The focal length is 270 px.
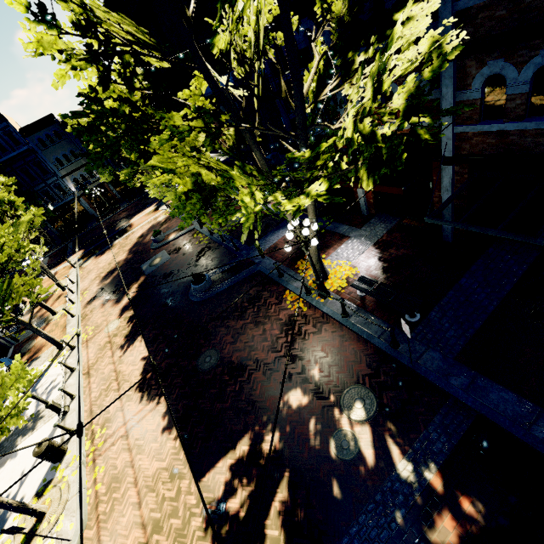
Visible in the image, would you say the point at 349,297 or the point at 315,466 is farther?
the point at 349,297

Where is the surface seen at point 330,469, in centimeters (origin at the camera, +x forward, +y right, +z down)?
(679, 145, 493)

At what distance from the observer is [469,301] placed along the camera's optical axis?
8.40m

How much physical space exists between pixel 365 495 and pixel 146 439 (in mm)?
7263

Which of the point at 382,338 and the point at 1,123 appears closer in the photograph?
the point at 382,338

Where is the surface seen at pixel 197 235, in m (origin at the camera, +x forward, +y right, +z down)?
(20.61, -5.64, -2.80)

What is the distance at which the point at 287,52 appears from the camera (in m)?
6.38

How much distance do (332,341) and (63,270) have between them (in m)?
28.9

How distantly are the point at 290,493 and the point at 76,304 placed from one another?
1964 centimetres

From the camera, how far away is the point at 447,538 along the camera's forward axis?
5.26 meters

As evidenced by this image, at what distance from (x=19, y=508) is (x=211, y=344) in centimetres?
726

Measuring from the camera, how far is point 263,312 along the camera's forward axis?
11766 millimetres

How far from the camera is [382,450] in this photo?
6.65 meters

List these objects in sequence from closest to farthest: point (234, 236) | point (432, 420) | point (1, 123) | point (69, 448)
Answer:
point (432, 420) < point (69, 448) < point (234, 236) < point (1, 123)

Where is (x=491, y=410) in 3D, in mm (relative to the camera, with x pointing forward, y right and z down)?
(6289, 5080, 3194)

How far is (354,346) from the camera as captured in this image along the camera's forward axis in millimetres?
8961

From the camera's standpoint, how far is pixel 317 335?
9.84m

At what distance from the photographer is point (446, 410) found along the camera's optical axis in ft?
22.1

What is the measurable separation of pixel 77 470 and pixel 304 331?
9.23m

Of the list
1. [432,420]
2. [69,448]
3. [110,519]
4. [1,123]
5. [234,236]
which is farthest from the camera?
[1,123]

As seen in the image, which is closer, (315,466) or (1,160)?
(315,466)

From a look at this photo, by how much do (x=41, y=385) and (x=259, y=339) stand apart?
1224 centimetres

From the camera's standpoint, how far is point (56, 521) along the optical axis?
8367mm
